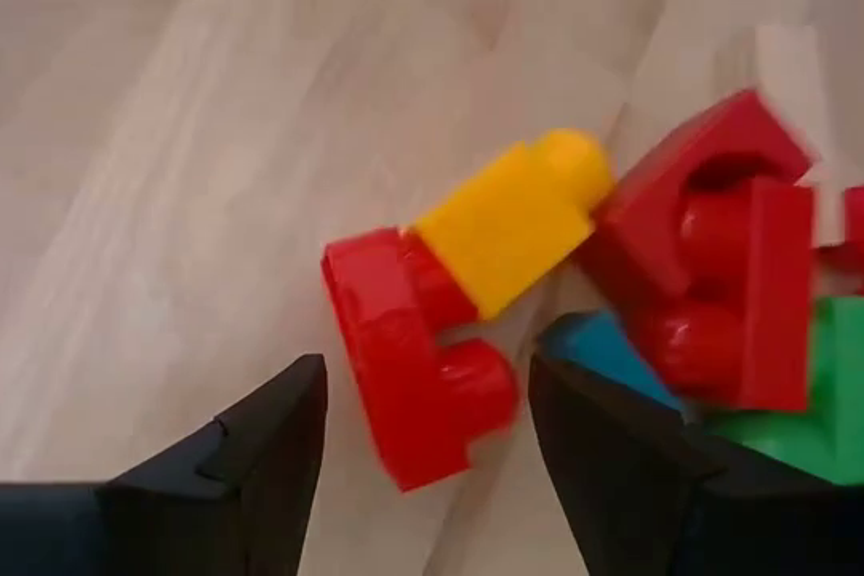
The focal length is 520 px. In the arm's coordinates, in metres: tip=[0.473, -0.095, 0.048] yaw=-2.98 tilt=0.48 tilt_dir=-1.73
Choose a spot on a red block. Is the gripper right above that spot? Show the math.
Red block: pixel (412, 376)
Going straight down, the gripper lands at: (403, 378)
Gap right in the picture ≈ 0.002 m
Gap up in the picture ≈ 0.000 m
Picture right, in the arm's axes = (cos(yaw), sin(yaw)) = (cos(-2.98), sin(-2.98)) = (-0.987, -0.161)
Picture up, in the arm's axes = (-sin(yaw), cos(yaw)) = (0.161, -0.987)
Move = gap right · picture right + gap up · picture up = 0.002 · (-0.987, -0.161) + 0.000 · (0.161, -0.987) = (-0.002, 0.000) m
Target = tip + move = (0.473, -0.095) + (-0.002, 0.000) = (0.471, -0.095) m
Distance to move = √((-0.002)² + 0.000²) = 0.002 m
Lined up (within 0.02 m)? 0.002 < 0.02, so yes
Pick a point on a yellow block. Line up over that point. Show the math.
Yellow block: pixel (508, 216)
Going straight down, the gripper lands at: (403, 378)
Gap right in the picture ≈ 0.026 m
Gap up in the picture ≈ 0.040 m
Picture right, in the arm's axes = (cos(yaw), sin(yaw)) = (cos(-2.98), sin(-2.98)) = (-0.987, -0.161)
Picture up, in the arm's axes = (-sin(yaw), cos(yaw)) = (0.161, -0.987)
Move = gap right · picture right + gap up · picture up = 0.026 · (-0.987, -0.161) + 0.040 · (0.161, -0.987) = (-0.019, -0.044) m
Target = tip + move = (0.473, -0.095) + (-0.019, -0.044) = (0.454, -0.139) m
Distance to move = √((-0.019)² + (-0.044)²) = 0.048 m
Lined up to begin with (within 0.02 m)? 0.048 ≥ 0.02, so no
